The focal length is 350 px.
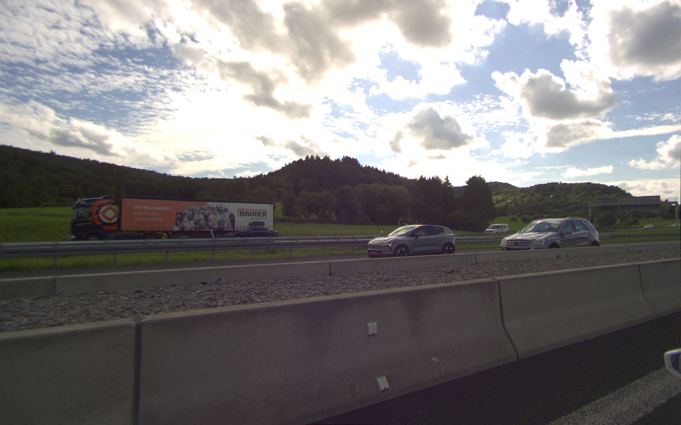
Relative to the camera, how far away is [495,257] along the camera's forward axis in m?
7.77

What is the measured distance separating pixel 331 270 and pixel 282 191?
74.0m

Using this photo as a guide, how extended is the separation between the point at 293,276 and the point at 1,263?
14.2 metres

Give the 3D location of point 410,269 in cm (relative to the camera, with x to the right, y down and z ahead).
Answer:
(117, 91, 609)

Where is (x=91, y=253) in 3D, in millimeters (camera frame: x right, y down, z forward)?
(-12814, 1853, 17784)

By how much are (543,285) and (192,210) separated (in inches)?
1263

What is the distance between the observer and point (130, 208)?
29.1 m

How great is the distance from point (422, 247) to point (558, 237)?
201 inches

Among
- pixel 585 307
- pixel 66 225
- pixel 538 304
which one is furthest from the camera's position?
pixel 66 225

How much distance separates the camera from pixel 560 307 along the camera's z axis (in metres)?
4.50

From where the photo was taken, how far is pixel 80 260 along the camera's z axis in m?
14.2

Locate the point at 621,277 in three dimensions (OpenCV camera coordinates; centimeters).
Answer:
(432, 94, 542)

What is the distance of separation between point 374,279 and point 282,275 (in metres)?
1.38

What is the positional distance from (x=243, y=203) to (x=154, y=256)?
740 inches

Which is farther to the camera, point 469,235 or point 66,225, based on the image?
point 66,225

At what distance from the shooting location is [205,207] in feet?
107

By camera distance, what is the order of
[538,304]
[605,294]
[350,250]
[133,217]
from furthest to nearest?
1. [133,217]
2. [350,250]
3. [605,294]
4. [538,304]

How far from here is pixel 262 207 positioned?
118 feet

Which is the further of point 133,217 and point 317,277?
point 133,217

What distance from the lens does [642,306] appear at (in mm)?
5367

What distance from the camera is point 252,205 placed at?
3539 centimetres

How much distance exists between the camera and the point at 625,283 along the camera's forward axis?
17.8 ft

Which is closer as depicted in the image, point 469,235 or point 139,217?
point 469,235
